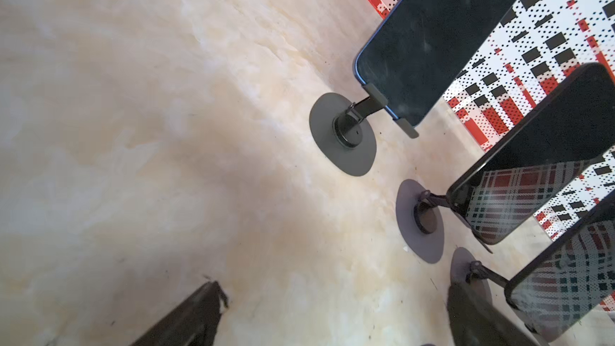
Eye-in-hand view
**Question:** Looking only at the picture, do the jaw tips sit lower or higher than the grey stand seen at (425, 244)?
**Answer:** In the picture, the jaw tips appear lower than the grey stand seen at (425, 244).

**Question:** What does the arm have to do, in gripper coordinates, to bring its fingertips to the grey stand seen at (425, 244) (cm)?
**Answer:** You'd move 10 cm right, 10 cm down and 13 cm forward.

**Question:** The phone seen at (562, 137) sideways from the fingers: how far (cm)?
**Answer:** From here, 19 cm right.

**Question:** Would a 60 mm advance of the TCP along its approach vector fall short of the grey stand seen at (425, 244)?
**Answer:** yes

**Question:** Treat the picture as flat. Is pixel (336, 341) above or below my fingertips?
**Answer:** In the picture, pixel (336, 341) is below the fingertips.

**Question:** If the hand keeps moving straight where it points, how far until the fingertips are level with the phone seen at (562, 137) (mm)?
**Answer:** Close to 115 mm.

